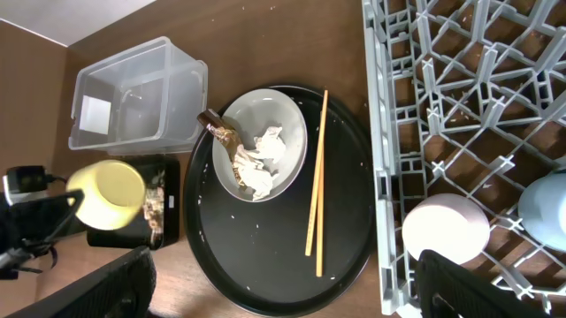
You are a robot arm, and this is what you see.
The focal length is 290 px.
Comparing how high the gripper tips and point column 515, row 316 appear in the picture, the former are higher.
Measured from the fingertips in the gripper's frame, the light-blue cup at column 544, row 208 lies 0.223m to the right, 0.067m down and 0.132m forward.
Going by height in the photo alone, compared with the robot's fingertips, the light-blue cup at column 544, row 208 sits higher.
